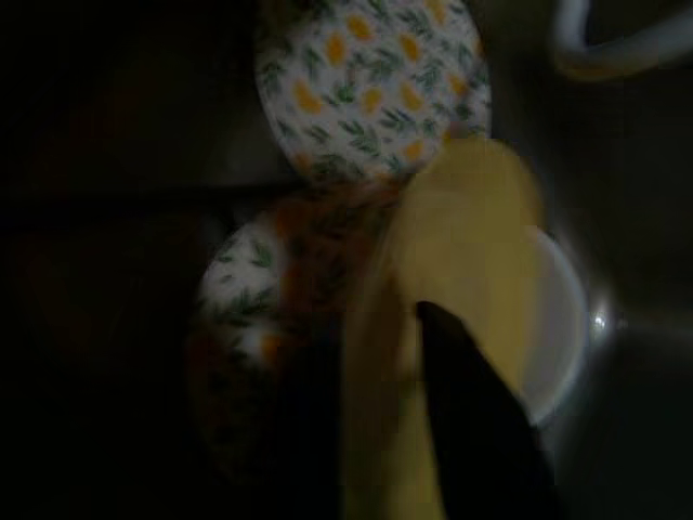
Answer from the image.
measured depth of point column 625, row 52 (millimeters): 147
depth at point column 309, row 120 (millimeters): 243
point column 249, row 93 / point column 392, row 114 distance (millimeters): 91
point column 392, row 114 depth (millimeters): 278
